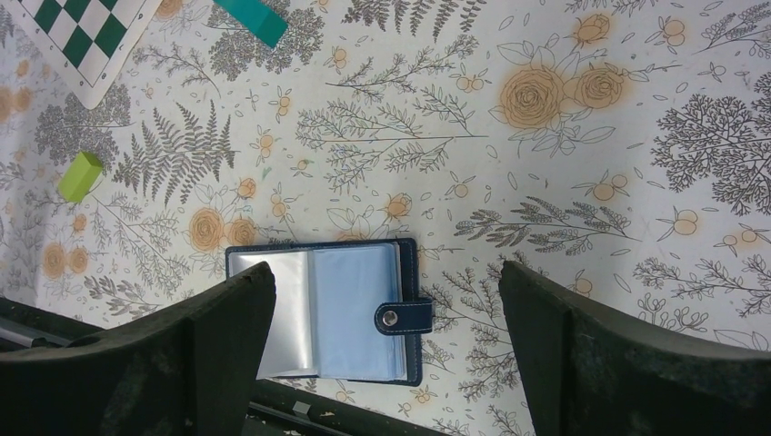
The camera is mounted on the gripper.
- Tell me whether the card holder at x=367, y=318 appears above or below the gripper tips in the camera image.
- In the camera image, the card holder at x=367, y=318 is below the gripper tips.
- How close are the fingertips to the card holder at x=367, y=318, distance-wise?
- Around 14.1 cm, I'd say.
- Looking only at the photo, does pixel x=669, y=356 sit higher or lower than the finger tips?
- In the photo, pixel x=669, y=356 appears lower than the finger tips.
